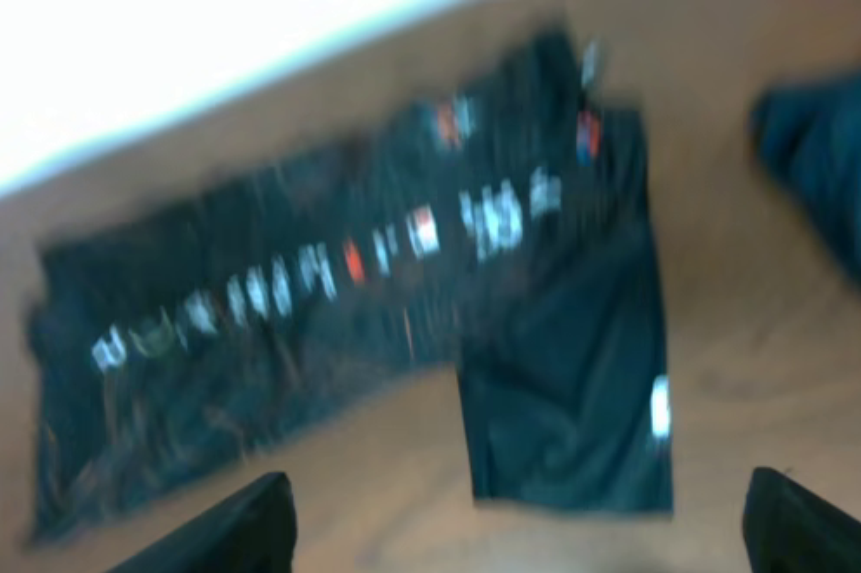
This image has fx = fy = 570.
Looking through the camera, the fabric at (309, 283) is about 0.56 meters away.
At full length, the fabric at (309, 283) measures close to 0.66 meters.
